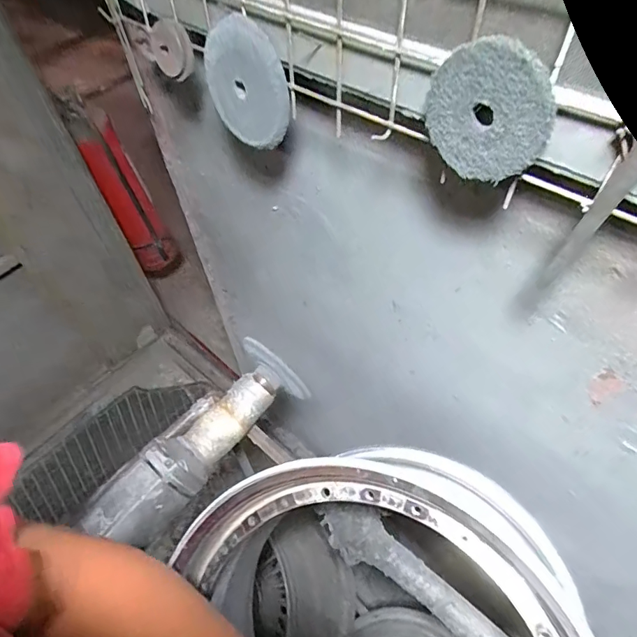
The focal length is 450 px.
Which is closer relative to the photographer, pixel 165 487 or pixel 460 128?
pixel 460 128

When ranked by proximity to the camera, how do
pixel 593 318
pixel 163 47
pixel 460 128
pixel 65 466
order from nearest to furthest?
pixel 460 128 < pixel 593 318 < pixel 163 47 < pixel 65 466

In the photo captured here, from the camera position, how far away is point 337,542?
58.8 cm

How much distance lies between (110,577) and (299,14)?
446 millimetres

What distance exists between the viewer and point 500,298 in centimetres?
49.0

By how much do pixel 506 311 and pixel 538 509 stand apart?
38.9cm

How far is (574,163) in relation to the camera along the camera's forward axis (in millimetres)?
314

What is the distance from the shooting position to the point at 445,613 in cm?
51.6

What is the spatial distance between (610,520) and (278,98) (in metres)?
0.67

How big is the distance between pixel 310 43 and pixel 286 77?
0.133ft

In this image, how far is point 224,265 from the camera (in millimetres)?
901

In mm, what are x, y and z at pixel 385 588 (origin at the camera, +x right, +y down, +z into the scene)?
(172, 698, 1122)

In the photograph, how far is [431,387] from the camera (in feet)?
2.25

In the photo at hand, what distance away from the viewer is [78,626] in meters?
0.28

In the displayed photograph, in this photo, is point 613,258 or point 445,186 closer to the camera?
point 613,258

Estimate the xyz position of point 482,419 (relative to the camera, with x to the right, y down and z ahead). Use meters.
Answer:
(0.240, 0.148, 0.649)

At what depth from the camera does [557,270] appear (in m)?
0.42

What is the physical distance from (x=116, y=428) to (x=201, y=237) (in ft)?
3.17

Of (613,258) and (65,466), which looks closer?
(613,258)

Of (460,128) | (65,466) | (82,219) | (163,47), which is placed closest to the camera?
(460,128)

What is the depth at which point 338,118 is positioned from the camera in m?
0.42

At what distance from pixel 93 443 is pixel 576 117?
162.4cm

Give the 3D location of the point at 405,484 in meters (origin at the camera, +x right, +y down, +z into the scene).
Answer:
(0.076, 0.147, 0.388)
